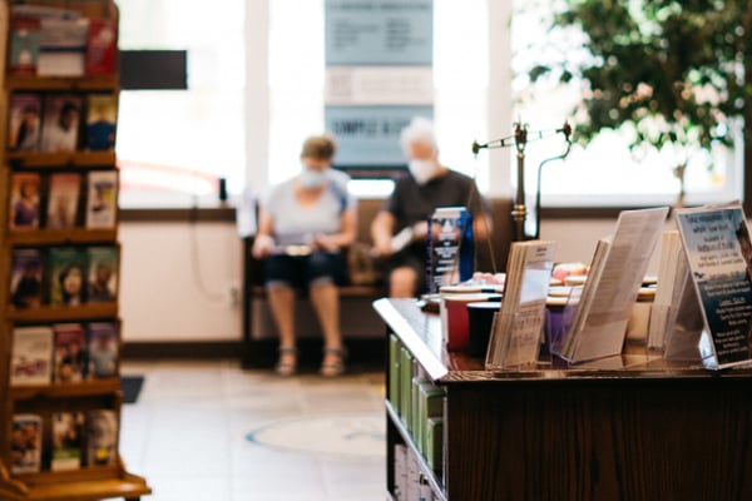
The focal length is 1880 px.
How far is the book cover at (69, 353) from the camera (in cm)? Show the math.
Edges: (69, 323), (69, 383)
Real span ≈ 19.3 cm
Span in pixels = 383 − 323 = 60 px
Depth = focal length × real span ÷ span in pixels = 1880 × 19.3 ÷ 60 = 604.7 cm
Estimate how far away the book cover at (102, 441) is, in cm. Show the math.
Edges: (103, 409), (103, 466)
Real span ≈ 18.8 cm
Span in pixels = 466 − 409 = 57 px
Depth = focal length × real span ÷ span in pixels = 1880 × 18.8 ÷ 57 = 620.1 cm
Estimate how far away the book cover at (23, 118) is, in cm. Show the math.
Edges: (26, 93), (24, 151)
Real span ≈ 18.1 cm
Span in pixels = √((26 − 24)² + (151 − 93)²) = 58 px
Depth = focal length × real span ÷ span in pixels = 1880 × 18.1 ÷ 58 = 586.7 cm
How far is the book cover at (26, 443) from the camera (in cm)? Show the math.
Edges: (26, 413), (25, 474)
Real span ≈ 19.5 cm
Span in pixels = √((26 − 25)² + (474 − 413)²) = 61 px
Depth = focal length × real span ÷ span in pixels = 1880 × 19.5 ÷ 61 = 601.0 cm
